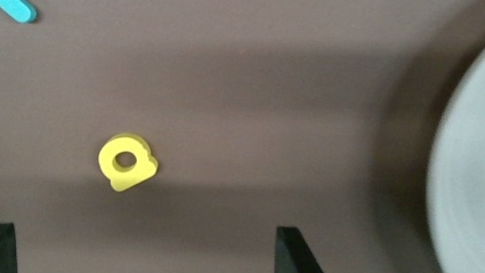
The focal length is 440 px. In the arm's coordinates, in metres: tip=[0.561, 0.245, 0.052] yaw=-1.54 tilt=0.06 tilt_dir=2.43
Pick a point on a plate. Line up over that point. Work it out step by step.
Plate: pixel (484, 183)
Spot straight below the gripper: (160, 176)
Offset right in the image: about 0.157 m
Offset up in the image: about -0.002 m
Image right, in the arm's axes = (cos(yaw), sin(yaw)) = (cos(-1.54), sin(-1.54)) = (0.031, -1.000)
Image up, in the arm's axes = (-sin(yaw), cos(yaw)) = (1.000, 0.031)
Move = offset right * image right + offset up * image up = 0.157 * (0.031, -1.000) + (-0.002) * (1.000, 0.031) = (0.003, -0.157) m
Target = tip + move = (0.561, 0.245) + (0.003, -0.157) = (0.564, 0.088) m
Length of the move = sqrt(0.003^2 + (-0.157)^2) = 0.157 m
Lined up to begin with (within 0.02 m)? 0.157 >= 0.02, so no
